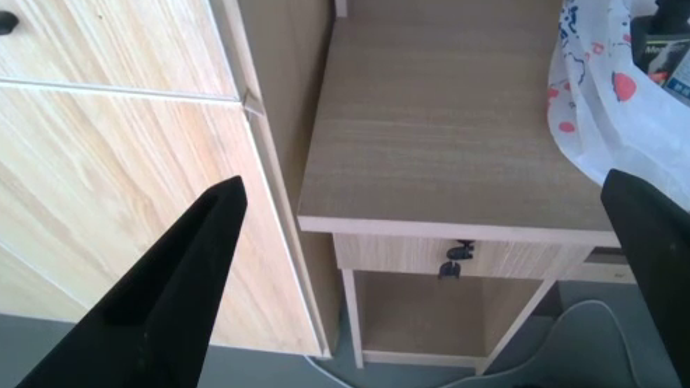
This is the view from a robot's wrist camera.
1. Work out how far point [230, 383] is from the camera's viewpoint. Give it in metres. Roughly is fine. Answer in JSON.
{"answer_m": 1.04}
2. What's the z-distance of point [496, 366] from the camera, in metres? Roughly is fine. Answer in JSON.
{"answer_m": 1.02}
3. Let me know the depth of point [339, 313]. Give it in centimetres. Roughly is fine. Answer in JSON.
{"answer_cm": 106}
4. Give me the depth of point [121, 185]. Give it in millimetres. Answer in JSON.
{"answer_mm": 525}
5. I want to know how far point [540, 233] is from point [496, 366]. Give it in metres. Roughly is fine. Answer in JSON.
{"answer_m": 0.70}
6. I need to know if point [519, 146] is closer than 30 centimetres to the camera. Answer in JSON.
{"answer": false}
